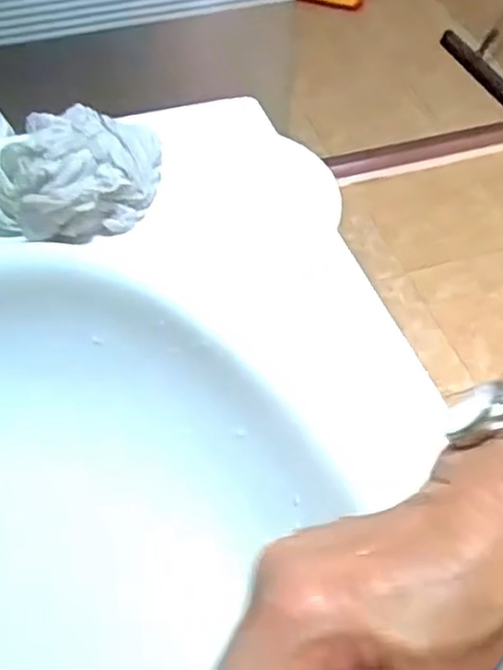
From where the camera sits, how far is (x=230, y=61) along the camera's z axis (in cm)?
179.1

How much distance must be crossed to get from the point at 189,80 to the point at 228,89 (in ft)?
0.335

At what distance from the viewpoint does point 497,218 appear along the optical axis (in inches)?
61.26

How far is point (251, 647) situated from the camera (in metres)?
0.204

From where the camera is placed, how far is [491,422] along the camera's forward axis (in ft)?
0.777

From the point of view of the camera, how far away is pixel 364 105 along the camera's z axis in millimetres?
1856

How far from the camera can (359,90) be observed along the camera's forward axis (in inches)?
74.38

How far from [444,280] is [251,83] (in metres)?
0.781

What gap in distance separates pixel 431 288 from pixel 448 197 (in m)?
0.298

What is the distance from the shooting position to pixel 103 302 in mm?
400

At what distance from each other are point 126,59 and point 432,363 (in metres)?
1.031

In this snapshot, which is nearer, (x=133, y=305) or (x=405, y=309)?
(x=133, y=305)

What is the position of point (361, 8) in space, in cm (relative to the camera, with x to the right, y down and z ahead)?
(30.5, -90.4, 195.4)

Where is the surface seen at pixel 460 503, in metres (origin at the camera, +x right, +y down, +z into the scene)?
(0.067, 0.054, 0.229)

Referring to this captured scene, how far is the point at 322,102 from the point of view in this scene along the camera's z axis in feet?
5.950

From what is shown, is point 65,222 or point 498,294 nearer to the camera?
point 65,222

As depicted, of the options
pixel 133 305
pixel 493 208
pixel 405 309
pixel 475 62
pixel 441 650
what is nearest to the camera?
pixel 441 650

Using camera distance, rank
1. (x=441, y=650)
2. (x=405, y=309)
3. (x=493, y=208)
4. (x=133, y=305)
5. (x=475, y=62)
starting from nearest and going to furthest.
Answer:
(x=441, y=650), (x=133, y=305), (x=405, y=309), (x=493, y=208), (x=475, y=62)

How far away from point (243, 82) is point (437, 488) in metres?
1.748

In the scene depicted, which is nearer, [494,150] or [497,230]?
[497,230]

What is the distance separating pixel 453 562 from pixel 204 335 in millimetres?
196

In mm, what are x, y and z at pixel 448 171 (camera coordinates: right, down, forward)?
(459, -382, 1656)

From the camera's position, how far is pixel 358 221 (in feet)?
5.030
